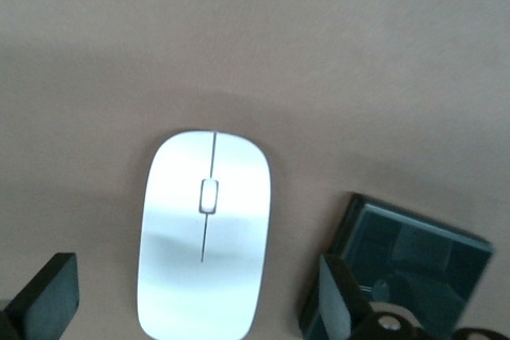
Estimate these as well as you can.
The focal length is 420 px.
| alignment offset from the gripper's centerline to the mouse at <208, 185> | Right: 0.3 centimeters, up: 3.6 centimeters. |
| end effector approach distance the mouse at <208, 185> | 1.5 centimeters. |
